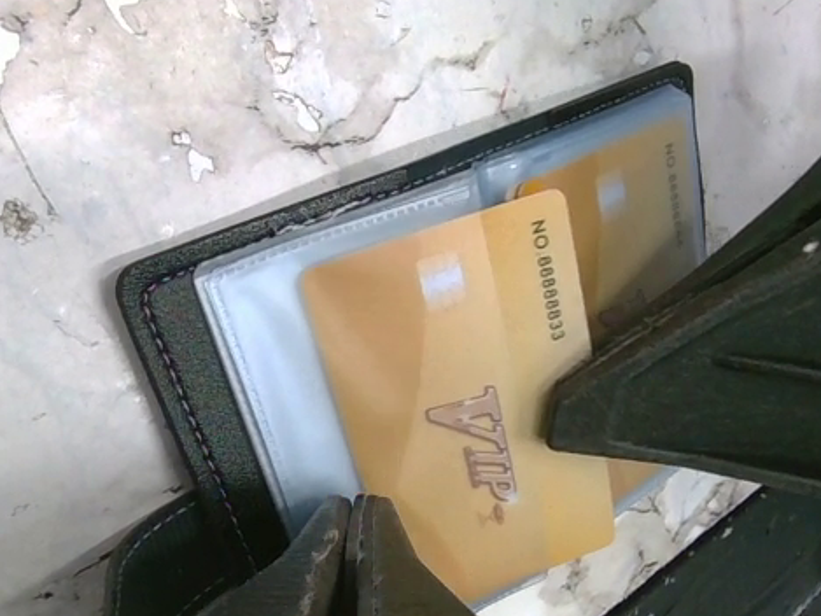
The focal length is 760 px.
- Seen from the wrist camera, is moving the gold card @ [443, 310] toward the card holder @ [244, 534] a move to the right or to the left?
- Left.
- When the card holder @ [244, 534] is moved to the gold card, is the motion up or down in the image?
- Up.
